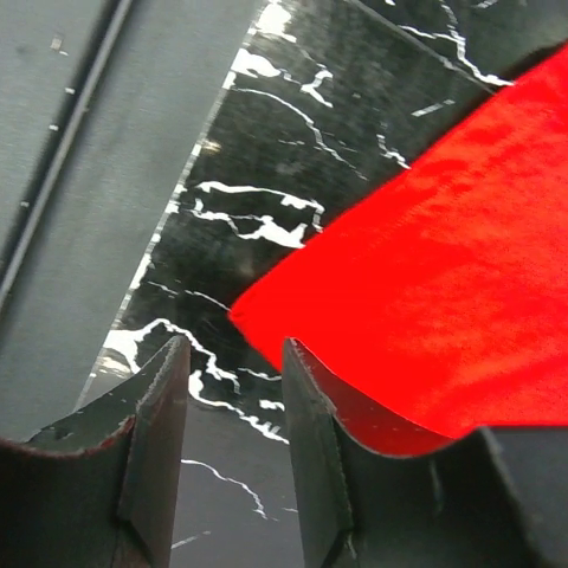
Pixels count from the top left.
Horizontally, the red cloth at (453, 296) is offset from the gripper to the right.
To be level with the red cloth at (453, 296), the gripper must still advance 0.030 m.
